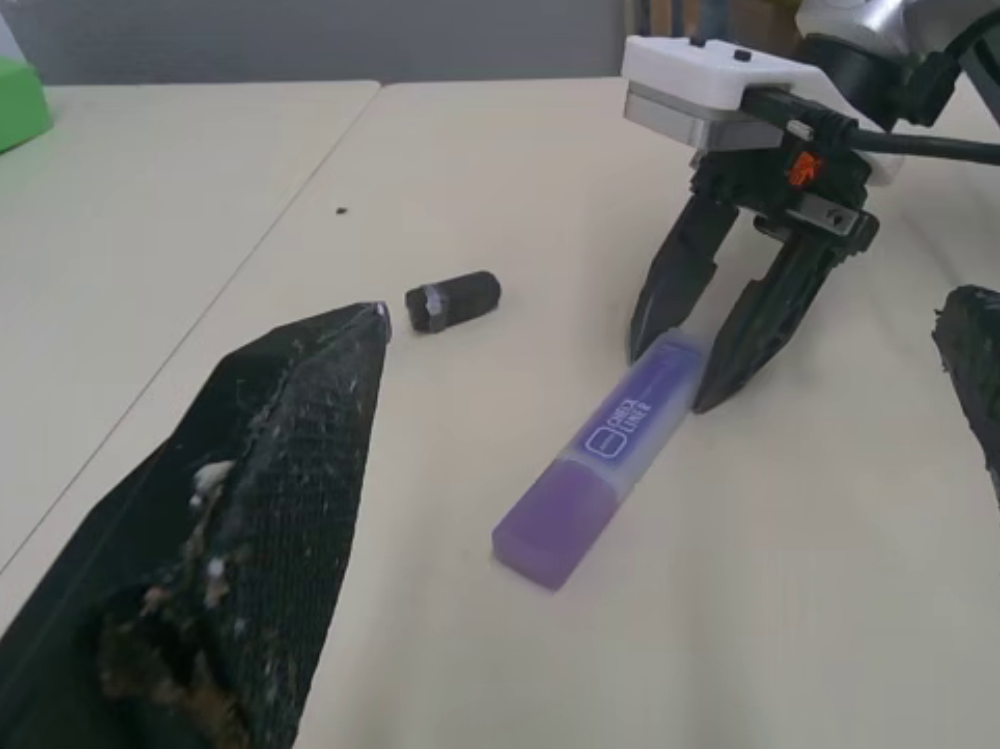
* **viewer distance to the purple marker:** 264 mm
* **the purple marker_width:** 25 mm
